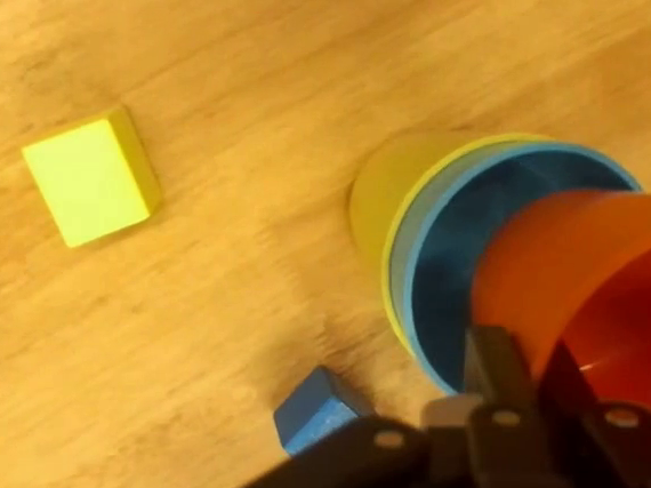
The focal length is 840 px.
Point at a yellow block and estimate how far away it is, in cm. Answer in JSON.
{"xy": [88, 162], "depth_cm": 26.2}
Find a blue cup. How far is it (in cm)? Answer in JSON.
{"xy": [509, 174], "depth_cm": 23.1}
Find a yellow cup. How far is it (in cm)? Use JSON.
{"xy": [378, 216], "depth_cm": 25.8}
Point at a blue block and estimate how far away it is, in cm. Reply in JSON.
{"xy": [322, 405], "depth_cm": 31.0}
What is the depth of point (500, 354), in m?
0.153
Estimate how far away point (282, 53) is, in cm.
29.4
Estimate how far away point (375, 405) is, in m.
0.347
